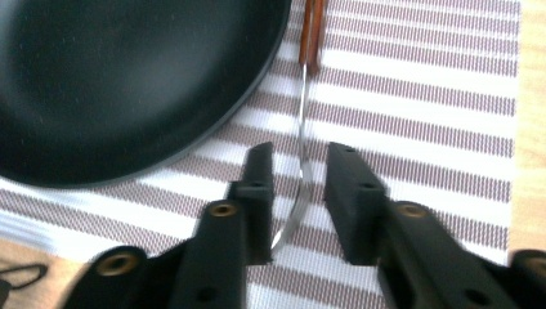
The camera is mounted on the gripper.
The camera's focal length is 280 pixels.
Given the point at (x=111, y=27) and the point at (x=41, y=171), return the one farther from the camera.
=> The point at (x=111, y=27).
Say the depth of the point at (x=412, y=133). No need to be exact.
=> 0.15 m.
What's the z-distance of the pan at pixel (x=122, y=76) from the camera? No need to be exact.
=> 0.17 m.
Roughly how far is the pan at pixel (x=122, y=76) from the point at (x=41, y=171) in the actual scene? No need to be exact.
=> 0.07 m.
What is the depth value of the point at (x=321, y=21)? No need to be exact.
=> 0.16 m.
the point at (x=286, y=135) further than 0.07 m from cam
Write 1 for yes and 0 for no.
=> 1
